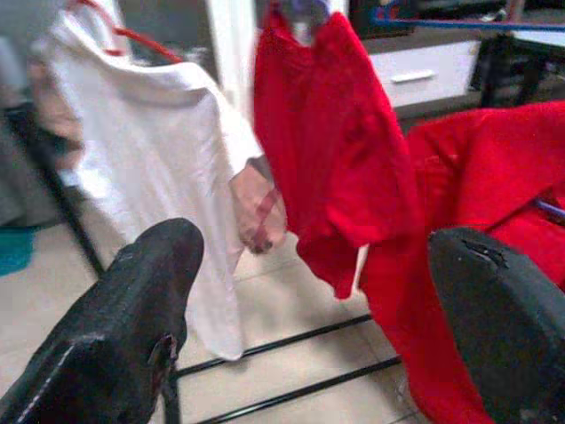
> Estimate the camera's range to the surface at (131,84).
14.8 inches
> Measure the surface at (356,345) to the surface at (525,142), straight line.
31.1 inches
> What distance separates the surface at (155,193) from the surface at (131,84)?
5.7 inches
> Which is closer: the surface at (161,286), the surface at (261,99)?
the surface at (161,286)
